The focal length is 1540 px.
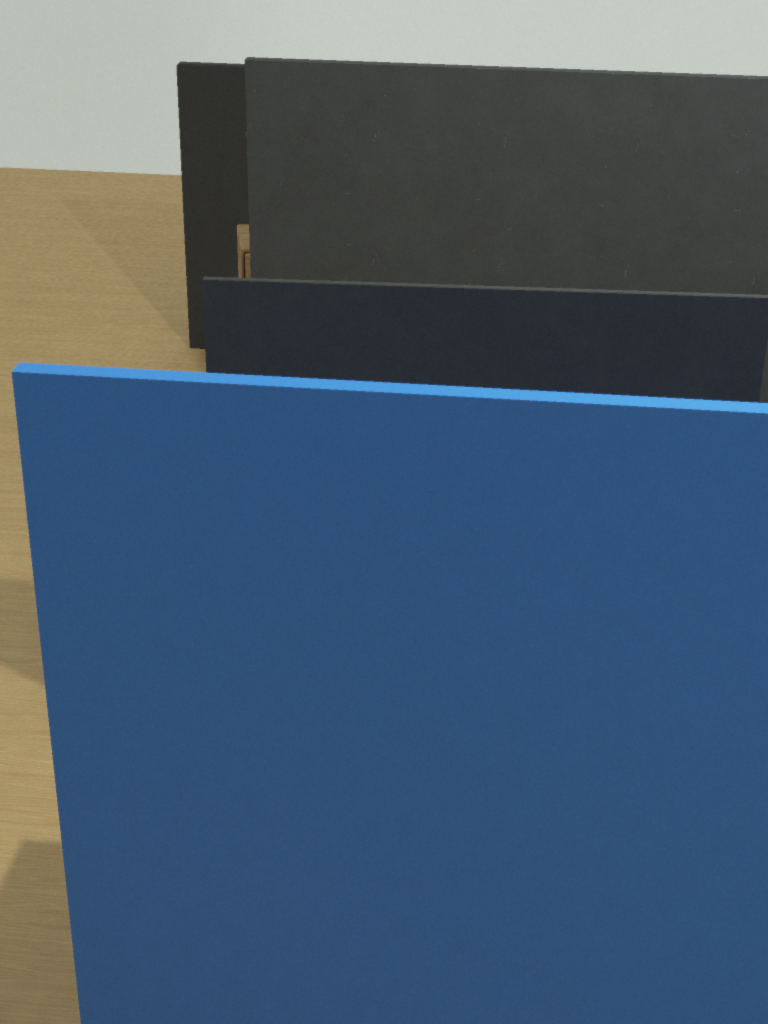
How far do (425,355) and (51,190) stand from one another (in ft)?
15.828

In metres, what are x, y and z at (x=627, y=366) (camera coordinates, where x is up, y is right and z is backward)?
(0.155, 0.259, -1.633)

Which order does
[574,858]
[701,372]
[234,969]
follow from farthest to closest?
[701,372]
[234,969]
[574,858]

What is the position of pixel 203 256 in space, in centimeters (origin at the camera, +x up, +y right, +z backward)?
(75.2, -53.1, -452.2)

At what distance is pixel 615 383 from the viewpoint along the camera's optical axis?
1643 mm

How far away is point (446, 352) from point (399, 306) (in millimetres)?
72

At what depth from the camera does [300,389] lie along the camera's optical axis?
48.34 inches

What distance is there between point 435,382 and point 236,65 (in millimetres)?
2867

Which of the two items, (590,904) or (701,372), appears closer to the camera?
(590,904)

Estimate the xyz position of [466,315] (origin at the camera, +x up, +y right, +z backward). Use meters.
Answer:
(0.207, 0.087, -1.616)

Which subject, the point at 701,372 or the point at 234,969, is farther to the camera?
the point at 701,372

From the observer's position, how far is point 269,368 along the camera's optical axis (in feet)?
5.434

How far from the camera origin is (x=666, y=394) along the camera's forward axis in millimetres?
1645

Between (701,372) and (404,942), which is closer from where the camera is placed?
(404,942)

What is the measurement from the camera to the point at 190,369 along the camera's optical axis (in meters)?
4.520

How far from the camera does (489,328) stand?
5.319 feet

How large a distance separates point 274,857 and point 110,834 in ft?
0.520

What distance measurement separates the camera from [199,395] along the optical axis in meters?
1.240

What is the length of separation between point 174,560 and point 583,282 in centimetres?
110.7

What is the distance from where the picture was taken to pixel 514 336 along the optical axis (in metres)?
1.624

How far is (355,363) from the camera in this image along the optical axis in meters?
1.648

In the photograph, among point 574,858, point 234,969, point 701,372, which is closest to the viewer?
point 574,858

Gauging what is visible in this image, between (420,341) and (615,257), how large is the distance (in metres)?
0.684
